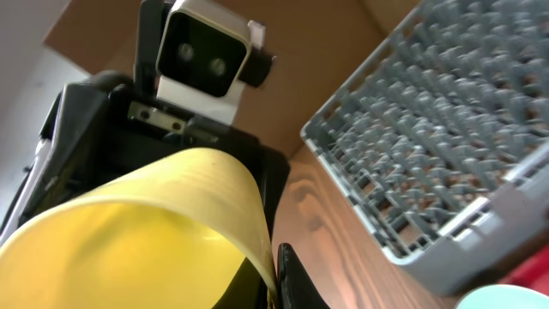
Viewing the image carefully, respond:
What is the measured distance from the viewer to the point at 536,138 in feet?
1.266

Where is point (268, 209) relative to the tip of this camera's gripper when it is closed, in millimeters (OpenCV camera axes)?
(-2, -5, 53)

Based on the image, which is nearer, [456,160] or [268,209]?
[268,209]

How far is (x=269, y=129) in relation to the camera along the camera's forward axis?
91.1cm

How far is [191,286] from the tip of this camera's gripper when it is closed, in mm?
51

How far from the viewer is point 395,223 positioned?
1.589 feet

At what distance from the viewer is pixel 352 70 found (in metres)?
0.888

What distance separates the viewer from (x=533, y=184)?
315mm

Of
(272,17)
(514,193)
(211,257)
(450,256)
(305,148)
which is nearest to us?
(211,257)

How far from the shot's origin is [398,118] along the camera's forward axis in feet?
2.023

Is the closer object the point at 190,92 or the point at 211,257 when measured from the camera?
the point at 211,257

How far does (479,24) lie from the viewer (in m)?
0.565

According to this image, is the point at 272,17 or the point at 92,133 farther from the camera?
the point at 272,17

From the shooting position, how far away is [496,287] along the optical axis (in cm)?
30.6

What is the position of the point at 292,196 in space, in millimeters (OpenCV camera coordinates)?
(58, 125, 804)

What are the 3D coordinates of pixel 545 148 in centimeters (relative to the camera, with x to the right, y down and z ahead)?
(29.8, -0.6, 30.1)

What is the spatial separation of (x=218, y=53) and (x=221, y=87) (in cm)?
2.1

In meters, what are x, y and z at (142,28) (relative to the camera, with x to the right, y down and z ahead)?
(-0.102, -0.098, 0.217)

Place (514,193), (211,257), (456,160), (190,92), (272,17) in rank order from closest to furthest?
1. (211,257)
2. (190,92)
3. (514,193)
4. (456,160)
5. (272,17)

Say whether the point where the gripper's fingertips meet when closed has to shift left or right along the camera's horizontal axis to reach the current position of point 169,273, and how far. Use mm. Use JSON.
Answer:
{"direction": "left", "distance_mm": 45}

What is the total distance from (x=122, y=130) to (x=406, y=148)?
0.532 m

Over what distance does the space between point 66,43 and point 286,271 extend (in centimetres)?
92.1

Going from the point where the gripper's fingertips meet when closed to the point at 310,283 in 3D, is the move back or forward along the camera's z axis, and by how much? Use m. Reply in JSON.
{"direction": "back", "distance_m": 0.029}

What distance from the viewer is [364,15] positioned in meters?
0.839

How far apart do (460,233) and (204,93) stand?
0.342m

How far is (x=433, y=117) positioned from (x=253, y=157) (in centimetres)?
49.8

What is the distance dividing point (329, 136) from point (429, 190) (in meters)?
0.308
